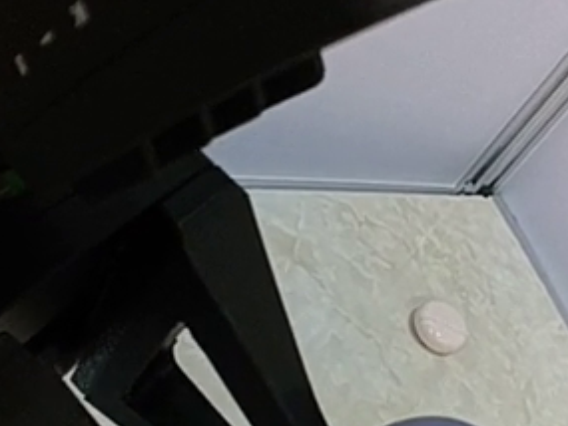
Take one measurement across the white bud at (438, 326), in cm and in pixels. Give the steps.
Real size ≈ 5.3 cm
Edges: (417, 305), (459, 347)
Size in pixels = sqrt((459 - 417)^2 + (347 - 305)^2) = 59 px
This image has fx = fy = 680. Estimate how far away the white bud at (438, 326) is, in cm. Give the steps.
Depth = focal length * real size / size in pixels = 680 * 5.3 / 59 = 61.1 cm
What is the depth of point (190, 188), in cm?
11.1
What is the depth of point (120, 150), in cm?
5.6
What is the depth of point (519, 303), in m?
0.682
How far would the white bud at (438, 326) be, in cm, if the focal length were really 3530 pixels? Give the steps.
Depth = focal length * real size / size in pixels = 3530 * 5.3 / 59 = 317.1 cm
